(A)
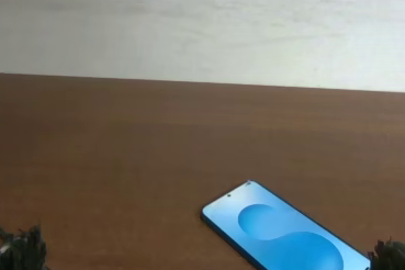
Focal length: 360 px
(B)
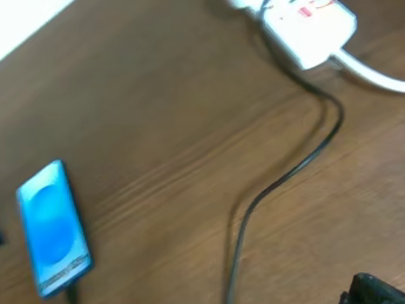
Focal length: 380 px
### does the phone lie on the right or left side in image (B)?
Left

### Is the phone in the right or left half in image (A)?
Right

